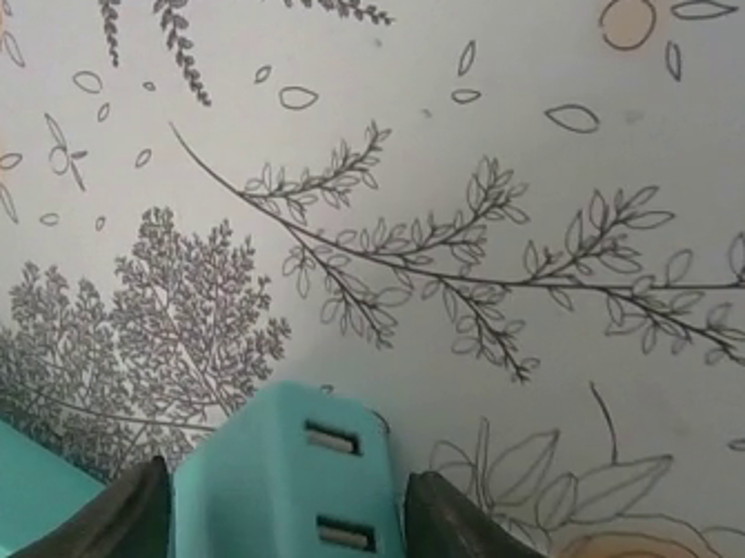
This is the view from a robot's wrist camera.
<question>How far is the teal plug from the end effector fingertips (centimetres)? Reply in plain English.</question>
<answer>The Euclidean distance from the gripper fingertips to the teal plug is 2.0 cm.</answer>
